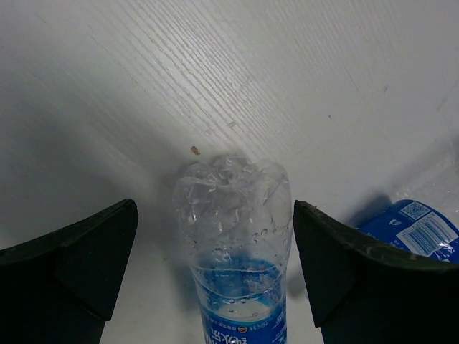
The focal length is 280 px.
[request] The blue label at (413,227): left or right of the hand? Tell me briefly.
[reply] The answer is right.
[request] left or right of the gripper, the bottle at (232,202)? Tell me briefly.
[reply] For the bottle at (232,202), it's right.
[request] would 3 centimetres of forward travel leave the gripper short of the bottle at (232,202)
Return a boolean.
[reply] false
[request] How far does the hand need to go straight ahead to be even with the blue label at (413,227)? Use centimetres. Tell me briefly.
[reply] I'd say 2 centimetres.
